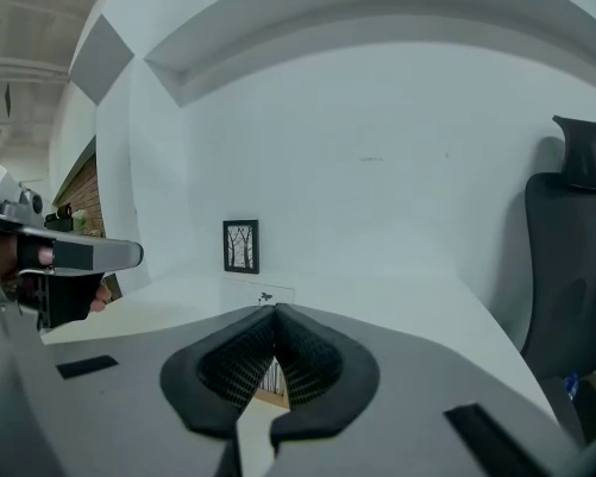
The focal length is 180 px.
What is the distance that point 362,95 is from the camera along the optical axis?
12.92 inches

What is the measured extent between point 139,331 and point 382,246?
0.543 metres

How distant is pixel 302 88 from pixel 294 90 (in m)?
0.022

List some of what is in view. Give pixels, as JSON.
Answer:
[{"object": "card", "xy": [259, 299]}]

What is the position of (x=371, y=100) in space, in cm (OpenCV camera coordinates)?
(17.5, -30.2, 32.6)

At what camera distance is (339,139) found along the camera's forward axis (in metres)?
0.374

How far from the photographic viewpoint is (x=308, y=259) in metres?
0.476

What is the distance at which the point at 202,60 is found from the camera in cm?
38.0

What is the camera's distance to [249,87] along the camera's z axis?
38.3cm

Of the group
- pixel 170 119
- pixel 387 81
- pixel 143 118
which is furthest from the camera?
pixel 170 119

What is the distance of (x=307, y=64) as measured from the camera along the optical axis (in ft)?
1.084

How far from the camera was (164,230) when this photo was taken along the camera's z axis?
468 millimetres

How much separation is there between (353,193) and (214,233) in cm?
43.1

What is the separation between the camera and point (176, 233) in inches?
20.07

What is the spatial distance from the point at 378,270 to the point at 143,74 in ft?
2.906

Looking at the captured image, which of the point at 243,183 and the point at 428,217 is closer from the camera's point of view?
the point at 428,217

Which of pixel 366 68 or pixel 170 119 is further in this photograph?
pixel 170 119

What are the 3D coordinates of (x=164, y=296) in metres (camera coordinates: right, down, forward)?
(-0.323, 0.154, 0.372)
